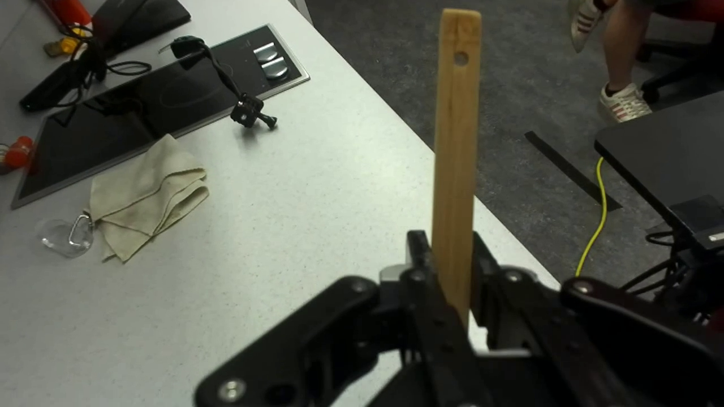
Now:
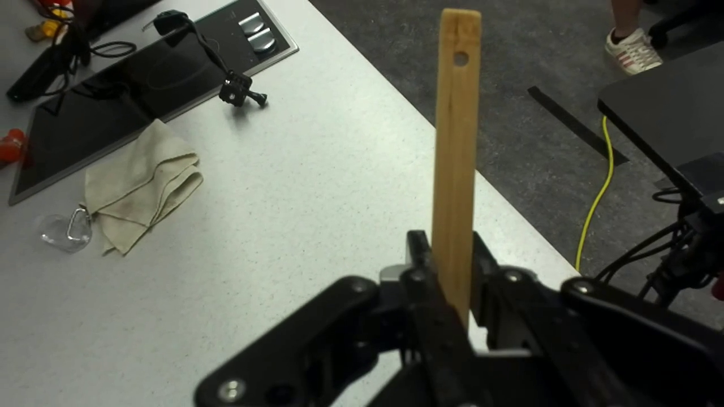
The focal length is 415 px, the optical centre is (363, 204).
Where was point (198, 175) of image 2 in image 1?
[204, 189]
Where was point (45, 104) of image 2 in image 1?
[56, 115]
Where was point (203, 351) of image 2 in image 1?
[198, 361]
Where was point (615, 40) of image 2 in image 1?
[609, 93]
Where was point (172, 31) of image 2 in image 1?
[187, 55]
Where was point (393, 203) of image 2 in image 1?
[395, 225]
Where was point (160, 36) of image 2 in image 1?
[176, 59]
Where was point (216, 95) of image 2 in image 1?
[227, 115]
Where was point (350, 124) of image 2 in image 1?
[357, 149]
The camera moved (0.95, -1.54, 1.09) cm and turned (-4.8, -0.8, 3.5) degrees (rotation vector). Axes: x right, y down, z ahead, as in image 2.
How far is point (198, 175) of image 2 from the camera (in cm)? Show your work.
Same point in image 1: (204, 189)
Lens distortion: small
Without the rotation = (204, 189) rotated by (4.8, 0.8, -3.5) degrees = (208, 164)
Disparity in y = 164 - 175 = -11 px
Pixels from centre = 164 - 204 = -40 px
Depth = (focal length · move down - pixels from centre · move ahead) / disparity = (415 · (-1.54) - (-40) · 1.09) / (-11) = (-639.1 - (-43.6)) / (-11) = -595.5 / (-11) = 54.1 cm
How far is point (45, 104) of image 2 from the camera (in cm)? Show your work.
Same point in image 1: (56, 115)
Lens distortion: small
Without the rotation = (56, 115) rotated by (4.8, 0.8, -3.5) degrees = (53, 98)
Disparity in x = 53 - 45 = 8 px, too small to triangulate
Depth ≈ 82.4 cm
